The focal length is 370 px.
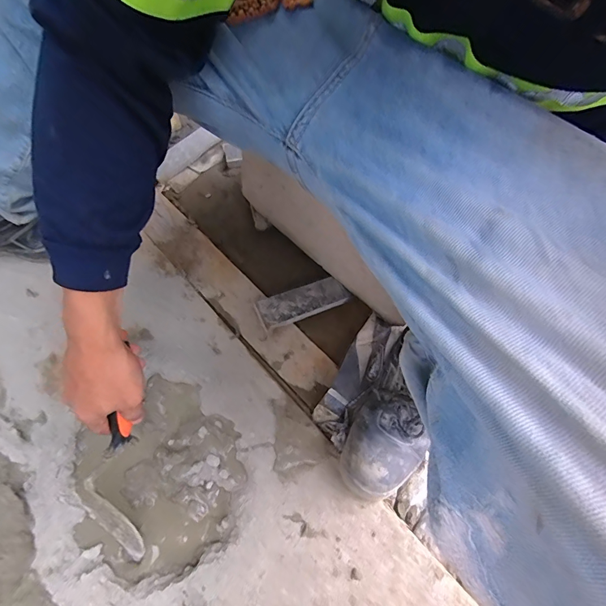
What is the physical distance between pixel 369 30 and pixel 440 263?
0.194 m

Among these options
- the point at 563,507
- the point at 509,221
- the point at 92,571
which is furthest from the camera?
the point at 92,571

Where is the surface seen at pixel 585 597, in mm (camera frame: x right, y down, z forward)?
(98, 102, 127)

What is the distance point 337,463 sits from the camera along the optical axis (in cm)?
54.6

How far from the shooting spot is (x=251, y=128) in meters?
0.321

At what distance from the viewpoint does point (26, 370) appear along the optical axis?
0.591m

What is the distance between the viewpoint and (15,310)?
0.636 m

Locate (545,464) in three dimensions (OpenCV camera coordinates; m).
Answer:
(0.091, 0.060, 0.137)

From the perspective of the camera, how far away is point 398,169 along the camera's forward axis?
23.6 centimetres

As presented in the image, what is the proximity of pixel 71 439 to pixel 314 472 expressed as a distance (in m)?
0.347

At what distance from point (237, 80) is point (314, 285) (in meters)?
0.391

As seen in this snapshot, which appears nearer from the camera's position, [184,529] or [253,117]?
[253,117]

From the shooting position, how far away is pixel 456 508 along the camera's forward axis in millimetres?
181

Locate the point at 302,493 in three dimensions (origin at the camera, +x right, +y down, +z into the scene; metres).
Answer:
(-0.001, 0.272, 0.525)

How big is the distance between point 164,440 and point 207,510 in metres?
0.112

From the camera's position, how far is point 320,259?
660mm

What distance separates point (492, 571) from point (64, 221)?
348 mm

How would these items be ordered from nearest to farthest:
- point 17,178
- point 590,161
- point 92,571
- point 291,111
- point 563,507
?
point 563,507
point 590,161
point 291,111
point 92,571
point 17,178

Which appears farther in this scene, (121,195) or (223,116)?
(223,116)

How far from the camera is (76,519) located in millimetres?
481

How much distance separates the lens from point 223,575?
445 millimetres

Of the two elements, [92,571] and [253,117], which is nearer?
[253,117]

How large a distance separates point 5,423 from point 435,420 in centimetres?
61.2
